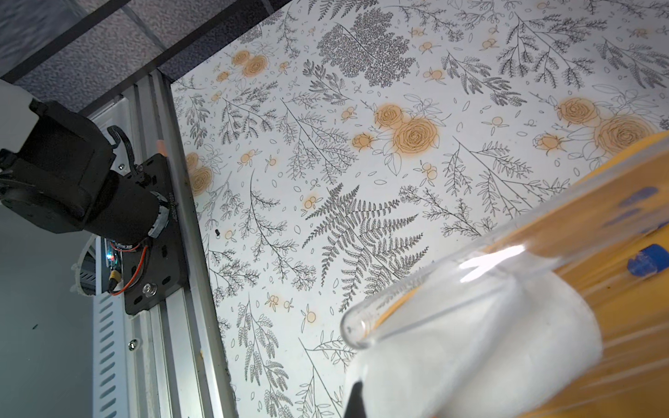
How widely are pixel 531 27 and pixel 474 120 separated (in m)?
0.122

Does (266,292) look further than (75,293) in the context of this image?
No

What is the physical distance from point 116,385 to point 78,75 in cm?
47.3

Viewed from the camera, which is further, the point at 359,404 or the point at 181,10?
the point at 181,10

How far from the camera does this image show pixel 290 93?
40.9 cm

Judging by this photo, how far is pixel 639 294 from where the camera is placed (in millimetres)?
176

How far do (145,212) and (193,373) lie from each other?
0.562ft

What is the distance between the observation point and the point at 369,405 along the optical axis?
7.3 cm

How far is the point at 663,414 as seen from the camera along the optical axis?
15.0 centimetres

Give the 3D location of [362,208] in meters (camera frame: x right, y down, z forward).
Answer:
(0.028, 0.000, 0.293)

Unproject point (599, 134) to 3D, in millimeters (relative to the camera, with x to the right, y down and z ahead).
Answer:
(217, -58, 233)

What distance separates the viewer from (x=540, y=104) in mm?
265

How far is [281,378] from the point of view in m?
0.253

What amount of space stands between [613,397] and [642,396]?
0.015 meters

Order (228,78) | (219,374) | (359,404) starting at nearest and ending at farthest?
(359,404) → (219,374) → (228,78)

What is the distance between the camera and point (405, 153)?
0.300m

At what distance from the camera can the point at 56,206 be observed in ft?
0.965

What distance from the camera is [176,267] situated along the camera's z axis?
13.46 inches

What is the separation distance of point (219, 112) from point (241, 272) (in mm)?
236

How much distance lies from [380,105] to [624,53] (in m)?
0.226

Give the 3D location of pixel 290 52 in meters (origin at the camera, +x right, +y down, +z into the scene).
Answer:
(-0.058, -0.202, 0.450)

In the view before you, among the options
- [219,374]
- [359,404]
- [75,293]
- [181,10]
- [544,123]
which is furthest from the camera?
[181,10]

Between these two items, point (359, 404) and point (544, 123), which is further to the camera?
point (544, 123)
